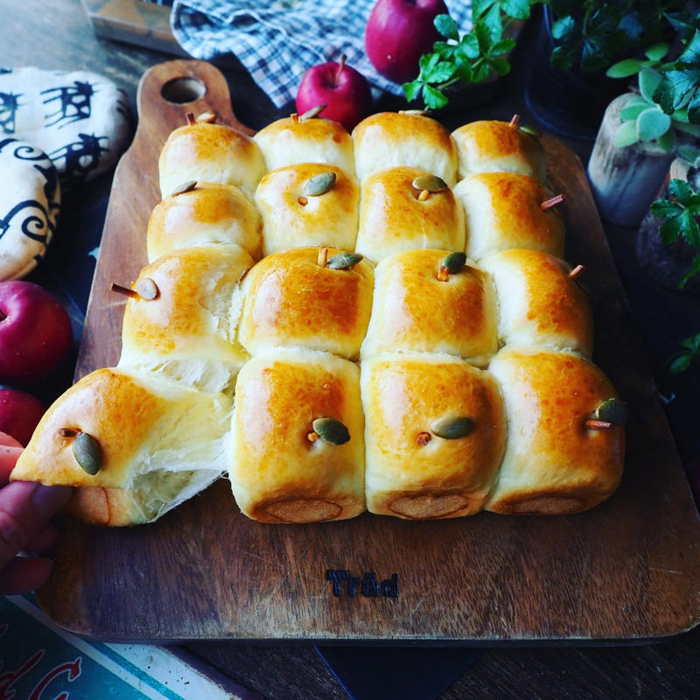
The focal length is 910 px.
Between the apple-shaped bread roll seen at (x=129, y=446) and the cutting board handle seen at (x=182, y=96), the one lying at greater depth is the cutting board handle.
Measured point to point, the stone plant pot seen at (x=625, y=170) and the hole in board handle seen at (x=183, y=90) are 24.9 cm apart.
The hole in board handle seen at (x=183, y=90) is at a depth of 52.3 cm.
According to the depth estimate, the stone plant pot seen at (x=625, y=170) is 46.8 cm from the camera.
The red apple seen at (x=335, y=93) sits 49.6 cm from the camera.
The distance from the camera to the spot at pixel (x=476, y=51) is 44.1 cm.
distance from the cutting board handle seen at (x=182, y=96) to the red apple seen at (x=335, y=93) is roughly 9.3 cm
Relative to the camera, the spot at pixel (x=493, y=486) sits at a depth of 38.1 cm.
